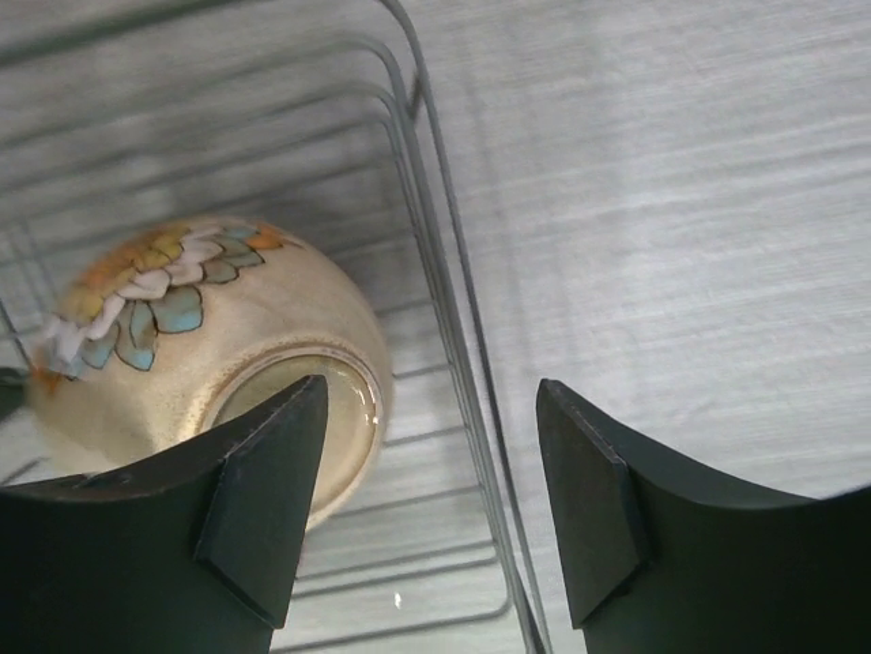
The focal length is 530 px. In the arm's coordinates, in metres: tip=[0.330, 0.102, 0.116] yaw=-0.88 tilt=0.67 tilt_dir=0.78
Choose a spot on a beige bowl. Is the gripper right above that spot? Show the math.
Beige bowl: pixel (207, 314)
Where the gripper would land: (447, 319)
Gap right in the picture ~ -0.056 m
Gap up in the picture ~ 0.023 m
Picture right, in the arm's axes = (cos(yaw), sin(yaw)) = (cos(-0.88), sin(-0.88)) = (0.637, -0.771)
Picture up, in the arm's axes = (-sin(yaw), cos(yaw)) = (0.771, 0.637)
Move = gap right * picture right + gap up * picture up = -0.056 * (0.637, -0.771) + 0.023 * (0.771, 0.637) = (-0.018, 0.058) m
New position = tip + move = (0.330, 0.102) + (-0.018, 0.058) = (0.312, 0.160) m
Distance to move = sqrt((-0.018)**2 + 0.058**2) = 0.061 m
Lined up (within 0.02 m)? 0.061 >= 0.02, so no
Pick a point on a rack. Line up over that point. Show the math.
Rack: pixel (289, 115)
Where the gripper would land: (447, 319)
Gap right in the picture ~ -0.070 m
Gap up in the picture ~ 0.090 m
Picture right, in the arm's axes = (cos(yaw), sin(yaw)) = (cos(-0.88), sin(-0.88)) = (0.637, -0.771)
Picture up, in the arm's axes = (-sin(yaw), cos(yaw)) = (0.771, 0.637)
Move = gap right * picture right + gap up * picture up = -0.070 * (0.637, -0.771) + 0.090 * (0.771, 0.637) = (0.025, 0.111) m
New position = tip + move = (0.330, 0.102) + (0.025, 0.111) = (0.355, 0.213) m
Distance to move = sqrt(0.025**2 + 0.111**2) = 0.114 m
Lined up already (within 0.02 m)? 0.114 >= 0.02, so no
